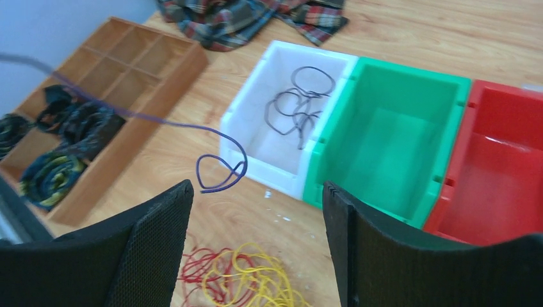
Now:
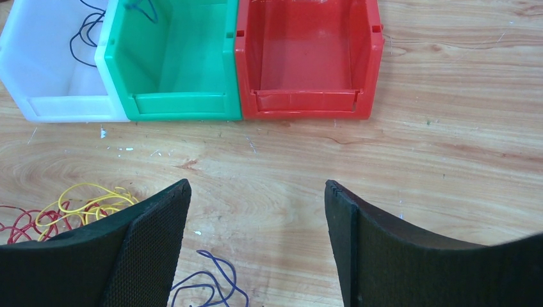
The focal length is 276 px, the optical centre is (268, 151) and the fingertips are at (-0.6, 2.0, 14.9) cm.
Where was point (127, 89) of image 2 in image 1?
[315, 180]
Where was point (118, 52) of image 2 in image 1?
[325, 151]
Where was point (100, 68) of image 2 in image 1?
[303, 156]
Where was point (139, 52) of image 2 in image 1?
[332, 147]
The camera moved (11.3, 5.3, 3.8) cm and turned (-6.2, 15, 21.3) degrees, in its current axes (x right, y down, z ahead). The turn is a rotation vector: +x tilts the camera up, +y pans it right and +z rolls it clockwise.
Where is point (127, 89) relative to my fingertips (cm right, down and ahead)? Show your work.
In image 1: (315, 180)
Lens distortion: small
Corrected for the turn = (315, 180) rotated by (6.2, -15, -21.3) degrees = (245, 145)
Shift in x = 245 − 127 = 118 px
Pixels from centre = 245 − 268 = -23 px
Depth = (focal length × move right − pixels from centre × move ahead) ÷ shift = (276 × 11.3 − (-23) × 3.8) ÷ 118 = (3118.8 − (-87.4)) ÷ 118 = 3206.2 ÷ 118 = 27.2 cm
Right of the camera = (x − centre x) × depth ÷ focal length = (127 − 268) × 27.2 ÷ 276 = -13.9 cm
Down from the camera = (y − centre y) × depth ÷ focal length = (89 − 151) × 27.2 ÷ 276 = -6.1 cm
Offset = (right, down, depth) − fingertips = (-13.9, -6.1, 27.2) − (-0.6, 2.0, 14.9) = (-13.3, -8.1, 12.3) cm
Between the fingers? no
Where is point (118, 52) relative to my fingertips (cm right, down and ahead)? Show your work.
In image 1: (325, 151)
Lens distortion: small
Corrected for the turn = (325, 151) rotated by (6.2, -15, -21.3) degrees = (244, 114)
Shift in x = 244 − 118 = 126 px
Pixels from centre = 244 − 268 = -24 px
Depth = (focal length × move right − pixels from centre × move ahead) ÷ shift = (276 × 11.3 − (-24) × 3.8) ÷ 126 = (3118.8 − (-91.2)) ÷ 126 = 3210 ÷ 126 = 25.5 cm
Right of the camera ≈ -14.0 cm
Down from the camera ≈ -9.3 cm
Offset = (right, down, depth) − fingertips = (-14.0, -9.3, 25.5) − (-0.6, 2.0, 14.9) = (-13.4, -11.3, 10.6) cm
Between the fingers? no
